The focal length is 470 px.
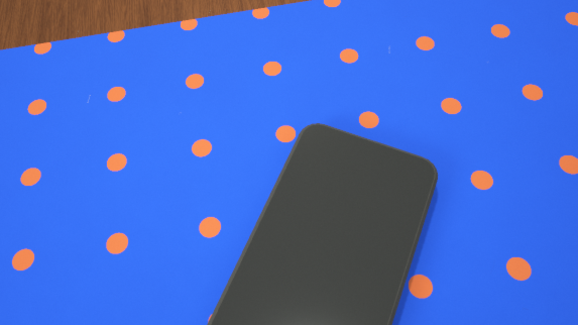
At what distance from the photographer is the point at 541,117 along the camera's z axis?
0.249m

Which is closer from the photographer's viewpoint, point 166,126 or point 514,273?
point 514,273

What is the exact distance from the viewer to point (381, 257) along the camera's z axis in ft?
0.681

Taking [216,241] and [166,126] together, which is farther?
[166,126]

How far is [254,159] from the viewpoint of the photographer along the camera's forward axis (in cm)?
24.2

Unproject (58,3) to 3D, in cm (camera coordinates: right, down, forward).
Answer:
(-60.5, -41.6, 122.8)

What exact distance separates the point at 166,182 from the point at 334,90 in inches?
4.04

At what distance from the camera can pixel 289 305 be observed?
0.199m

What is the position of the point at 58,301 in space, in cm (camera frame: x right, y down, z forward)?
(-10.4, 6.3, 21.0)

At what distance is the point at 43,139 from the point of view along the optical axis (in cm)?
25.2

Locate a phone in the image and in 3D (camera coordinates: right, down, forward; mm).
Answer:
(327, 248), at (17, 38, 210)

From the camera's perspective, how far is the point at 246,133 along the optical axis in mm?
250

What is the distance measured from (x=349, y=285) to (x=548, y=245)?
0.307 feet

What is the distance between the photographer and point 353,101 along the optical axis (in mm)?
258

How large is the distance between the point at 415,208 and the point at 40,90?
0.706ft

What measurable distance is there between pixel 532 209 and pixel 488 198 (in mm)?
20

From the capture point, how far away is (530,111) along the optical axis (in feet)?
0.825
